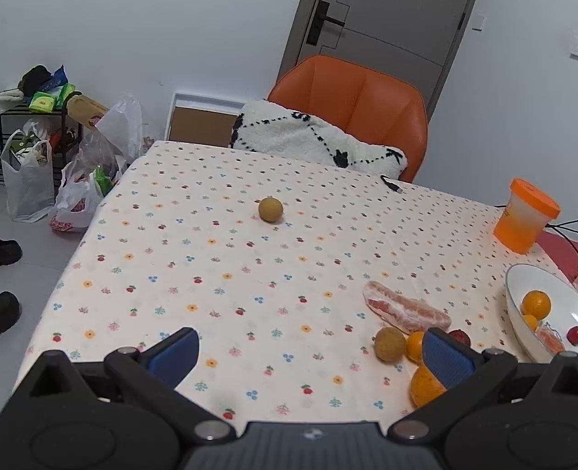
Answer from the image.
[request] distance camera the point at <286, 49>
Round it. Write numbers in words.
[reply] fifty-eight inches
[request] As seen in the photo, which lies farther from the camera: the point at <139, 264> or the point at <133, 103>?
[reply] the point at <133, 103>
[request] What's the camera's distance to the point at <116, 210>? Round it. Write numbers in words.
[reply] thirteen inches
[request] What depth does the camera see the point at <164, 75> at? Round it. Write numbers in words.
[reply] fifty-eight inches
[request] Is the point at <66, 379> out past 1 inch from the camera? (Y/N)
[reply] Y
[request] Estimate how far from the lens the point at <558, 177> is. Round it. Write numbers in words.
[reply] thirty-six inches
